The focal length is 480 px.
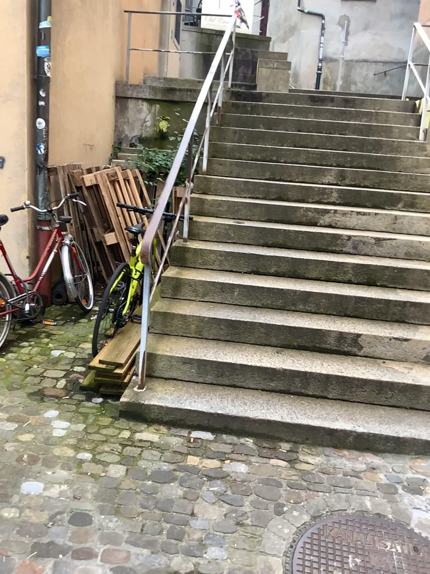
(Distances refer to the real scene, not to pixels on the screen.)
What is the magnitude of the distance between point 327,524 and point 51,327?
2.55 metres

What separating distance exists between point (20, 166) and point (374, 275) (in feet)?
9.77

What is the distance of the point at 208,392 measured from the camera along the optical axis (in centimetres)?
286

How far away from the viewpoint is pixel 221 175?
472cm

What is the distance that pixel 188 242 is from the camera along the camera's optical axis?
3873mm

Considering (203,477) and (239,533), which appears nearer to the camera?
(239,533)

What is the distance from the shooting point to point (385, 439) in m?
2.59

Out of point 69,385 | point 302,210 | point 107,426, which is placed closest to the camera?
point 107,426

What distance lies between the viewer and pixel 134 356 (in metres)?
2.89

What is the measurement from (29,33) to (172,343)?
8.79 feet

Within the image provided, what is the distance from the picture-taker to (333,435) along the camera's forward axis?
262 cm

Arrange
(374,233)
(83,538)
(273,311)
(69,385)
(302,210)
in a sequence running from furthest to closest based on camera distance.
(302,210)
(374,233)
(273,311)
(69,385)
(83,538)

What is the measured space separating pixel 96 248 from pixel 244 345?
7.22ft

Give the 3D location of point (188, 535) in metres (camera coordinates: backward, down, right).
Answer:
(-1.93, 1.03, -0.11)

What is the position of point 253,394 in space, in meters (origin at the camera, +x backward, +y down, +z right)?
(-2.85, 0.68, 0.23)

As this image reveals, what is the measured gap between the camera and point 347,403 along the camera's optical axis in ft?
9.20

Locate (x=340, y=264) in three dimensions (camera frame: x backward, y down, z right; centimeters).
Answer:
(-368, -12, 98)

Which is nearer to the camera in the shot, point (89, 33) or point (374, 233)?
point (374, 233)

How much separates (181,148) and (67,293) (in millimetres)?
1695

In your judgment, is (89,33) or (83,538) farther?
(89,33)

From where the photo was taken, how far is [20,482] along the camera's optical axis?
2.14 metres

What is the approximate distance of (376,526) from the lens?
2.06 metres

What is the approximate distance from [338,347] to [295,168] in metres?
2.33
